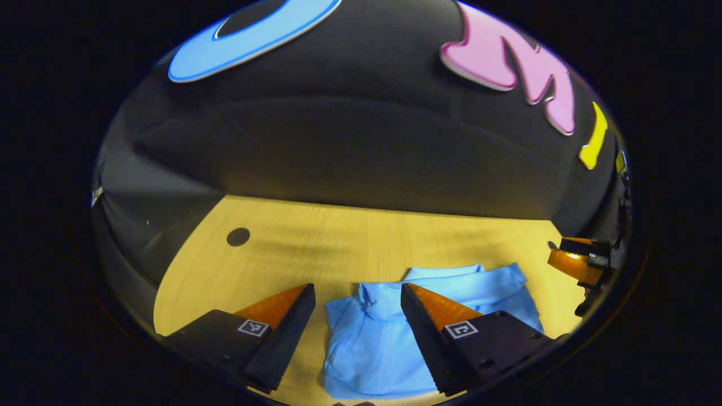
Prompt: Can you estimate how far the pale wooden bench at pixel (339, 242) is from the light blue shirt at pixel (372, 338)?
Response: 19.8 cm

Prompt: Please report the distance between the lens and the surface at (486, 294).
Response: 22.4 cm

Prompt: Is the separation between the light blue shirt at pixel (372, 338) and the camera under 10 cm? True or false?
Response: false

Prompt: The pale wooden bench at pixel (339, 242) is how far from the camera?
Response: 32.2 cm

